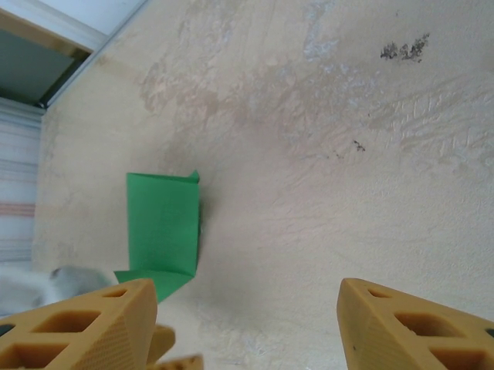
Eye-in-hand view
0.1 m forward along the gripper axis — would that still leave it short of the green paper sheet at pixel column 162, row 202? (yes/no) Yes.
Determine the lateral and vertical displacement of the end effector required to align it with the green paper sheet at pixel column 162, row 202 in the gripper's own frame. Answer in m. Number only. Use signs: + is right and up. -0.084, -0.079
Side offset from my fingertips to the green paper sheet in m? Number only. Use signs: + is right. -0.084
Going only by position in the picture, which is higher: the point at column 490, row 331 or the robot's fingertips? The robot's fingertips.
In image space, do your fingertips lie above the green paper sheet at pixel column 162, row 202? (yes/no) No.
